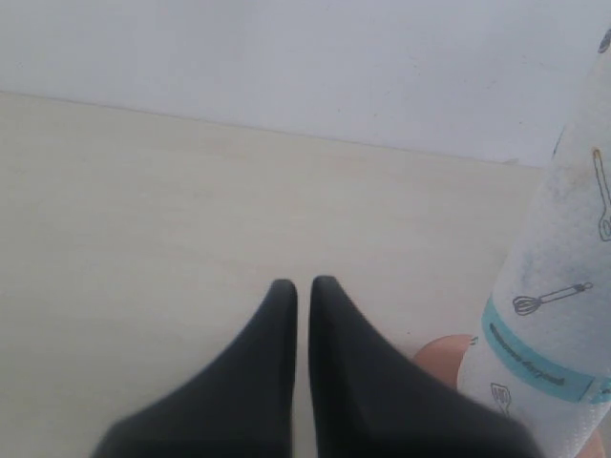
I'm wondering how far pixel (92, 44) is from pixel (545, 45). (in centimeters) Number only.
57.7

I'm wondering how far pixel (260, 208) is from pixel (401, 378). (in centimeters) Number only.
43.4

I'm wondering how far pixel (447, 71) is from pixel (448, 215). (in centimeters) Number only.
20.2

